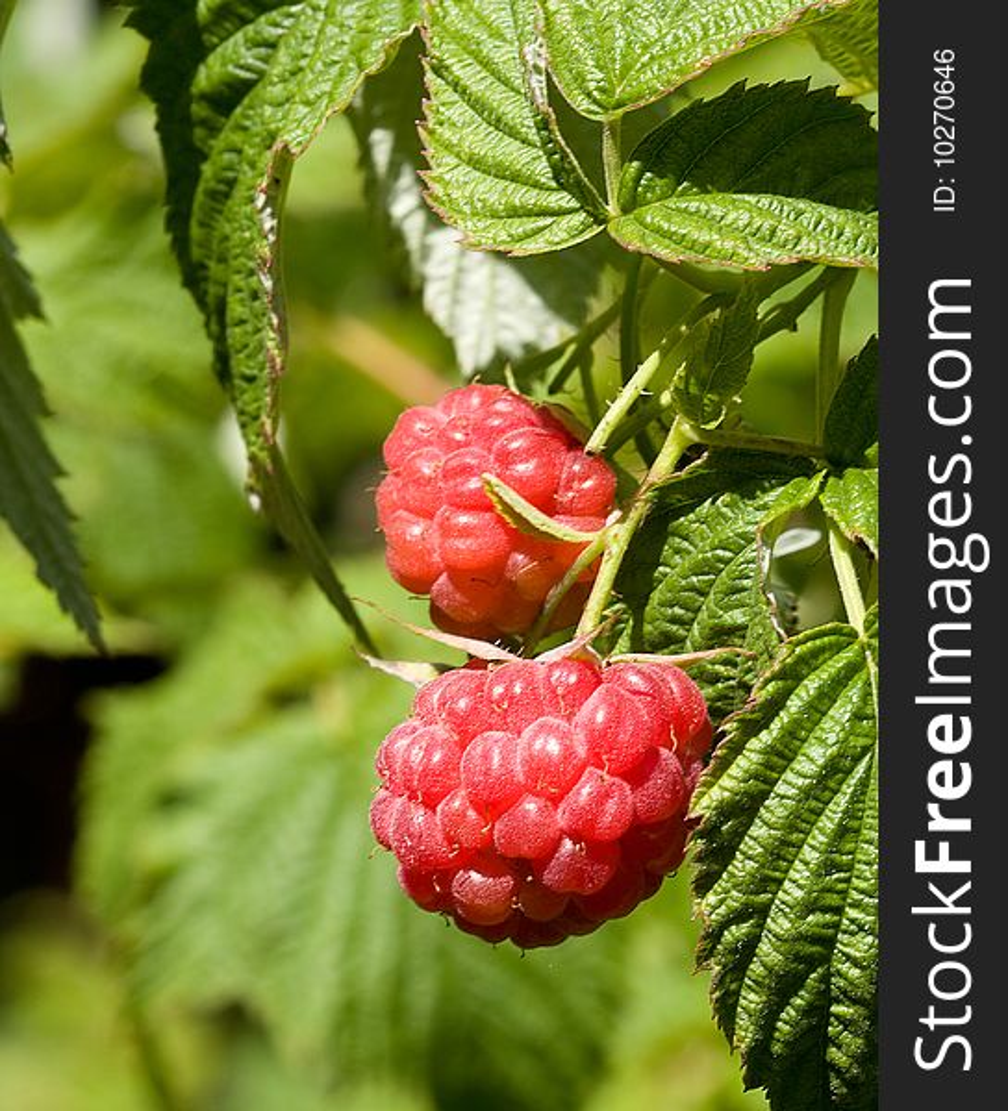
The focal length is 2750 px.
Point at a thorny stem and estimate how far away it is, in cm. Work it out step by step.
Pixel: (630, 526)
Edges: (577, 636), (682, 423)
Size in pixels = sqrt((682 - 577)^2 + (636 - 423)^2) = 237 px
True size: about 1.4 cm
Distance = focal length * true size / size in pixels = 2750 * 1.4 / 237 = 16.2 cm
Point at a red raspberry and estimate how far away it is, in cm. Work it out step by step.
Pixel: (541, 793)
Edges: (390, 848), (708, 730)
Size in pixels = sqrt((708 - 390)^2 + (848 - 730)^2) = 339 px
True size: about 1.9 cm
Distance = focal length * true size / size in pixels = 2750 * 1.9 / 339 = 15.4 cm
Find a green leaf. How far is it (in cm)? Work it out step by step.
Pixel: (436, 254)
Edges: (358, 95), (540, 347)
Size in pixels = sqrt((540 - 358)^2 + (347 - 95)^2) = 311 px
True size: about 2.2 cm
Distance = focal length * true size / size in pixels = 2750 * 2.2 / 311 = 19.5 cm
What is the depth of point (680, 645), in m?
0.160
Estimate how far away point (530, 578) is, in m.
0.160
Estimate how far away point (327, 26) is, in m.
0.172
